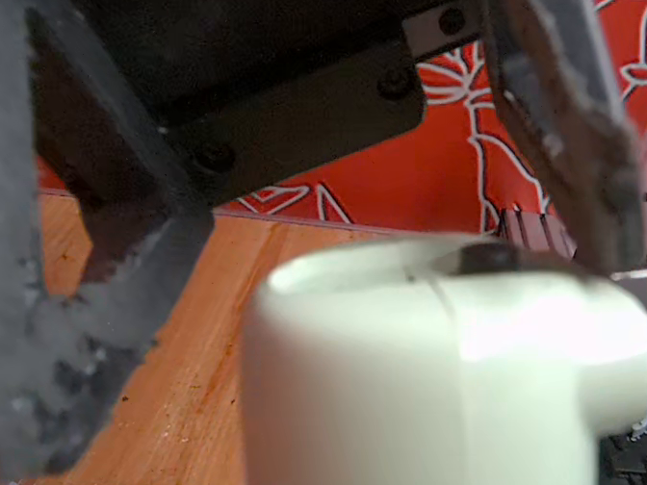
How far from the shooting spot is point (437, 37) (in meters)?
0.134

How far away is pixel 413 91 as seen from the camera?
5.40 inches

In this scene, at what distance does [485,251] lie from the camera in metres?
0.071

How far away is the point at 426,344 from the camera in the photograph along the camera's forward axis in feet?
0.185

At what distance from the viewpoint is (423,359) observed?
0.056 m

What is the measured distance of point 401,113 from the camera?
0.457 ft

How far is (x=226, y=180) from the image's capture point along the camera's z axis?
144 mm

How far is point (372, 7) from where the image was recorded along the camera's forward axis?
0.419ft
